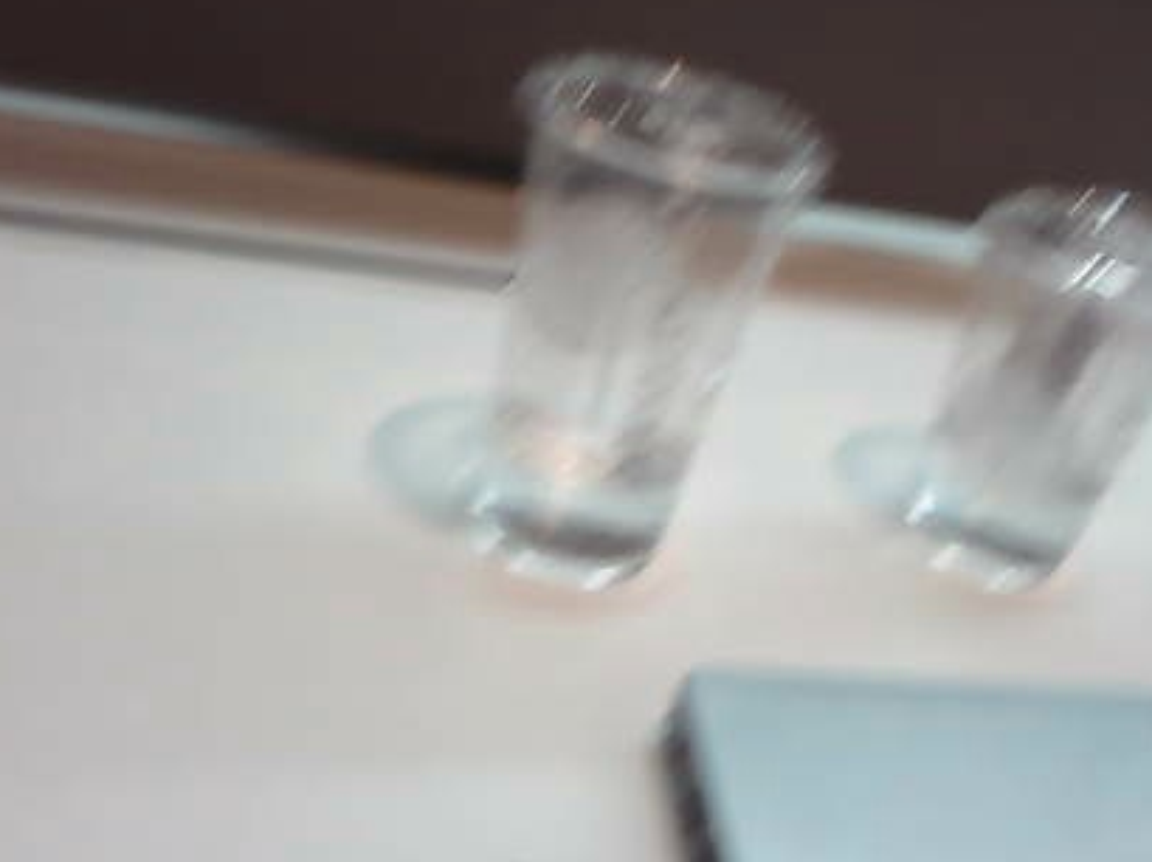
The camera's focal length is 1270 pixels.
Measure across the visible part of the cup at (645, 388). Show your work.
True span ≈ 16.5 cm
Opposite edges: (625, 574), (681, 62)
Span in pixels = √((681 − 625)² + (574 − 62)²) = 515 px
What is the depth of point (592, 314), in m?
0.374
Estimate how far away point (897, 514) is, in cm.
51.7
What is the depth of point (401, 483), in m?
0.448
